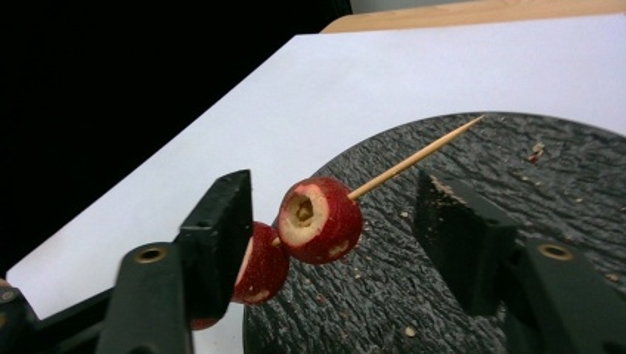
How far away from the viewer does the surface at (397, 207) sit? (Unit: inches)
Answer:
~7.6 in
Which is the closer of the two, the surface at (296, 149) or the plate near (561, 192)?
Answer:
the plate near (561, 192)
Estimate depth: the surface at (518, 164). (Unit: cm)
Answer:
~17.1 cm
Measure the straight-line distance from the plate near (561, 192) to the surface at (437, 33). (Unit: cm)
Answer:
~25.8 cm
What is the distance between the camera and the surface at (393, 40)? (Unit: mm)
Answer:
~383 mm
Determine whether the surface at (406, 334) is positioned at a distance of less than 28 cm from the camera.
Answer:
yes
